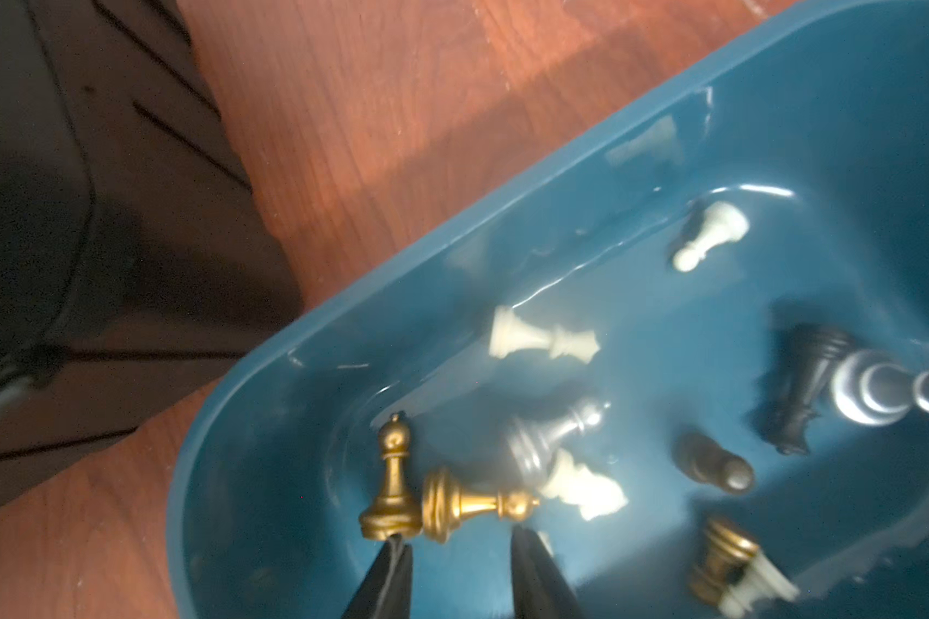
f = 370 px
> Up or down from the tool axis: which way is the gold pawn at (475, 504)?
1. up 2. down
2
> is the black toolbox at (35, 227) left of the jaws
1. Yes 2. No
1
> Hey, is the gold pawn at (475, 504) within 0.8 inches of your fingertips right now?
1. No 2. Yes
1
